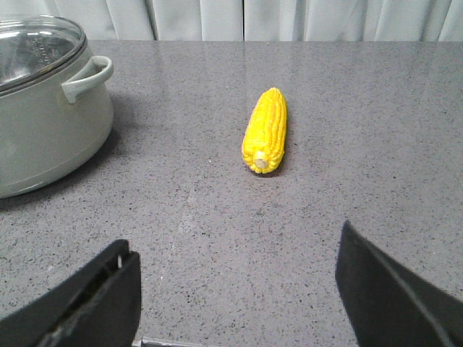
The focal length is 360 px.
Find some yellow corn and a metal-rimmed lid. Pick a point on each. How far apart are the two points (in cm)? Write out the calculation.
Yellow corn: pixel (262, 148), depth: about 41.0 cm
Metal-rimmed lid: pixel (37, 43), depth: about 49.4 cm
Offset in the image plane: about 33.6 cm
Depth offset = 49.4 - 41.0 = 8.4 cm
Distance = sqrt(offset in the image plane^2 + depth offset^2) = sqrt(33.6^2 + 8.4^2) = 34.6 cm
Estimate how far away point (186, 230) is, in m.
0.38
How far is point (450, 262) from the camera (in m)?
0.33
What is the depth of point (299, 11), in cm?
71.4
